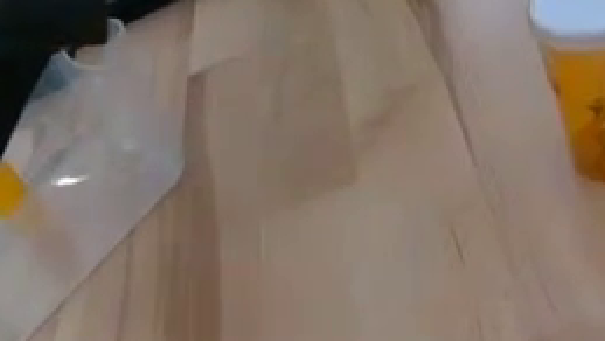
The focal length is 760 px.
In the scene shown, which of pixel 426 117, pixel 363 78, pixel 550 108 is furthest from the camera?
pixel 363 78

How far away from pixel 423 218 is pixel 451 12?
0.15m

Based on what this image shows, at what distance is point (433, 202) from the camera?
31.7 centimetres

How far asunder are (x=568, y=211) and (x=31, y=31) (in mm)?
209

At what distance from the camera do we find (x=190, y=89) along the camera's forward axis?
46.7 cm

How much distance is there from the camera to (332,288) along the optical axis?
30.1cm

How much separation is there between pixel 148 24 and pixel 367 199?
30.0cm

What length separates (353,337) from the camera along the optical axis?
27.9 centimetres

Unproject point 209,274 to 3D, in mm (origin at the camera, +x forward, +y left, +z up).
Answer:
(335, 42, -46)

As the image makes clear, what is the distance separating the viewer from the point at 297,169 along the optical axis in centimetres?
36.8

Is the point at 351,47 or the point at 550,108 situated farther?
the point at 351,47

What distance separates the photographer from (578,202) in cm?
28.9

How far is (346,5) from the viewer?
46.6 centimetres

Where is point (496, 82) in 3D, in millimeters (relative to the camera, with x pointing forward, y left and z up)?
(358, -83, 37)

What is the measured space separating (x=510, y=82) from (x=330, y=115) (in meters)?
0.09

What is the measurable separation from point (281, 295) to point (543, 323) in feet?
0.33

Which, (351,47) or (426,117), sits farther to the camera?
(351,47)

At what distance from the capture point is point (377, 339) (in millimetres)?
275

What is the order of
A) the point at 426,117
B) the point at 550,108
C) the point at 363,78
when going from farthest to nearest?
the point at 363,78, the point at 426,117, the point at 550,108

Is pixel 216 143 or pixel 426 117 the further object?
pixel 216 143

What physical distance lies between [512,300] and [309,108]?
0.17 m

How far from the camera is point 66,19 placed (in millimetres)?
293

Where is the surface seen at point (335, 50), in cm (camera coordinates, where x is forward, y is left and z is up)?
(43.4, -1.6, 6.4)
